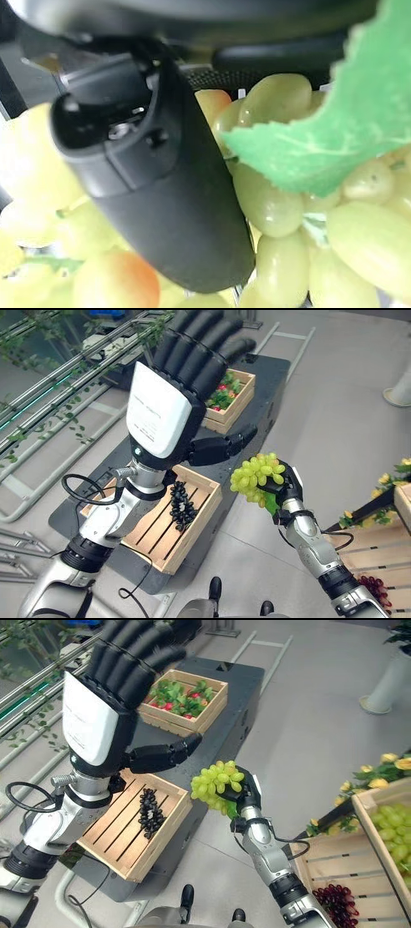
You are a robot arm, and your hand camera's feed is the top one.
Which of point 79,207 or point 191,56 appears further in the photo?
point 79,207

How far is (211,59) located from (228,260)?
0.064 meters

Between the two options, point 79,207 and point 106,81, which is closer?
point 106,81

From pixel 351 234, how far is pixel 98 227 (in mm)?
82

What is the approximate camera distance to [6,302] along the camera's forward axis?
0.079 m

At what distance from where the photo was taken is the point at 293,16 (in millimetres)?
47

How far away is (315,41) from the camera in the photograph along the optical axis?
54 mm

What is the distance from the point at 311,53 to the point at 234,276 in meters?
0.076

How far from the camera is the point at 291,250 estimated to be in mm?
90

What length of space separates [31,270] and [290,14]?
10.3 centimetres

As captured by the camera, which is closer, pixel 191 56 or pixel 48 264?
pixel 191 56

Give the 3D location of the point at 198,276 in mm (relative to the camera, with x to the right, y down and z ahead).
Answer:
(-2, 41, 83)

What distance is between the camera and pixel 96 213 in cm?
8.5

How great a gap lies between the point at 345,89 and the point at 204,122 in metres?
0.037

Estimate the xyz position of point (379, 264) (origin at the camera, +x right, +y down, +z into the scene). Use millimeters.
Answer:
(51, 32, 69)

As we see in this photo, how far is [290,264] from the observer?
0.090 metres

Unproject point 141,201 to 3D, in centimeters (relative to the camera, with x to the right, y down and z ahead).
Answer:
(-1.6, 1.2, 6.5)

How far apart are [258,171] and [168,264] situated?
0.133 feet

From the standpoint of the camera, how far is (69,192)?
3.25 inches

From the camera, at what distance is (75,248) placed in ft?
0.282

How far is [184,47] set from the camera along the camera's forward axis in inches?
2.29
